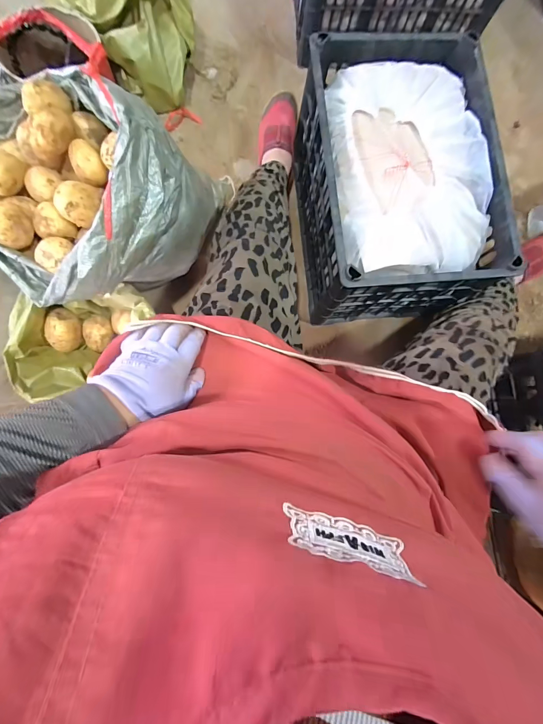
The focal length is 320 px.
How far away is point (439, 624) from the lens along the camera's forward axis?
11.7cm

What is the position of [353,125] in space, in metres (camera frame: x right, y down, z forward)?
(0.153, -0.438, 0.587)

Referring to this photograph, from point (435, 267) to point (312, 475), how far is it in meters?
0.512

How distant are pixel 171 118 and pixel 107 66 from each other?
0.161 metres

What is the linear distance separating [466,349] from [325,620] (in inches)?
19.72

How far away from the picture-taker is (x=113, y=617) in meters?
0.109

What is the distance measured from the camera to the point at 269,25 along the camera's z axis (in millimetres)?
876

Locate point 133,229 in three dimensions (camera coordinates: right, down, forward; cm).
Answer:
(-19.9, -19.1, 45.7)

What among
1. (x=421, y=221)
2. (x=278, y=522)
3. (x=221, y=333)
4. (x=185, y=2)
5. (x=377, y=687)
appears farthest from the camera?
(x=185, y=2)

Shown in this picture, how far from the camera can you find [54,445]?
0.273 meters

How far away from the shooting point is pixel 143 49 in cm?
70.9

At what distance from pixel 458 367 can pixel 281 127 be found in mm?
653

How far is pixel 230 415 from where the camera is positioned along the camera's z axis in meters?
0.300

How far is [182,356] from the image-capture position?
1.229 feet

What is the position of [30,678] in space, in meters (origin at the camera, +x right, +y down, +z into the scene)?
(-0.071, 0.094, 0.094)

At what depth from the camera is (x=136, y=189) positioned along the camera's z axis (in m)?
0.429

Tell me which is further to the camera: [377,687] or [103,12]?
[103,12]

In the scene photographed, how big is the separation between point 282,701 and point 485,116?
84.8 centimetres

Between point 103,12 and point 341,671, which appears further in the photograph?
point 103,12

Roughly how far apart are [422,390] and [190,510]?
0.382 meters

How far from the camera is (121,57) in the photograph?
711 millimetres

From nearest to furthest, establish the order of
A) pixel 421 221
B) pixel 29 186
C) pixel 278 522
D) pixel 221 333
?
pixel 278 522, pixel 221 333, pixel 29 186, pixel 421 221

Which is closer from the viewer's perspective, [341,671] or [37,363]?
[341,671]
